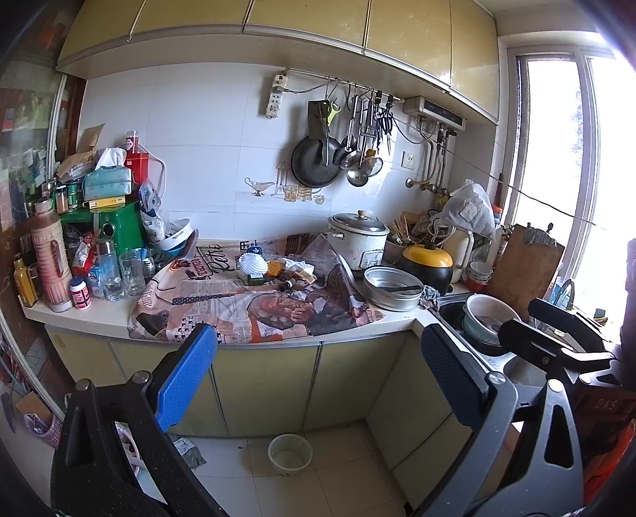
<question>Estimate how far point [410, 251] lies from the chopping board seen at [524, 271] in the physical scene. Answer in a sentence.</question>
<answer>In the real scene, the chopping board seen at [524, 271] and point [410, 251] are separated by 559 mm, point to point.</answer>
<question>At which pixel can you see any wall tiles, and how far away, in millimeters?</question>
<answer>[206, 159], 895 mm</answer>
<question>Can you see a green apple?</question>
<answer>No</answer>
